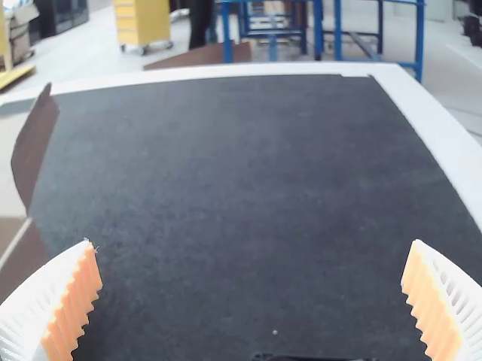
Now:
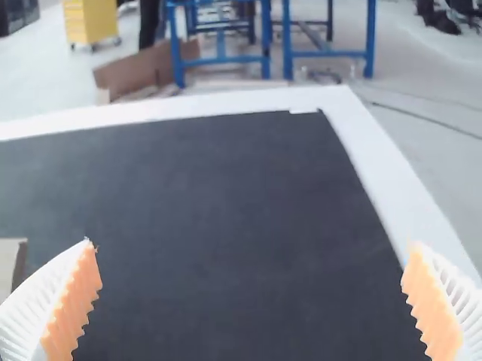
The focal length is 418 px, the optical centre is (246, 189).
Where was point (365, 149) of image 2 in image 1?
[415, 106]
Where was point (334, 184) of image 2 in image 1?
[385, 127]
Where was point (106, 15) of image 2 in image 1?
[158, 16]
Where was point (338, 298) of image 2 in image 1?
[392, 214]
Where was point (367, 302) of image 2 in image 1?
[423, 221]
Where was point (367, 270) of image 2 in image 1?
[421, 194]
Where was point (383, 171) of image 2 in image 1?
[433, 123]
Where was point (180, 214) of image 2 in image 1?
[225, 141]
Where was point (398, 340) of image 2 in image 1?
[459, 258]
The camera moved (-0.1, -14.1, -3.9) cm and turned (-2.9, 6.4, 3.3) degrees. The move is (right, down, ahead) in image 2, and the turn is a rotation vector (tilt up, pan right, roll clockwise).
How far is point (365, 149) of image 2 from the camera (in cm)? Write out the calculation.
In image 1: (415, 106)
Lens distortion: too large to triangulate
Depth ≈ 82.9 cm
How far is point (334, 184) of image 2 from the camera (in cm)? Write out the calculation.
In image 1: (385, 127)
Lens distortion: too large to triangulate
Depth ≈ 71.2 cm
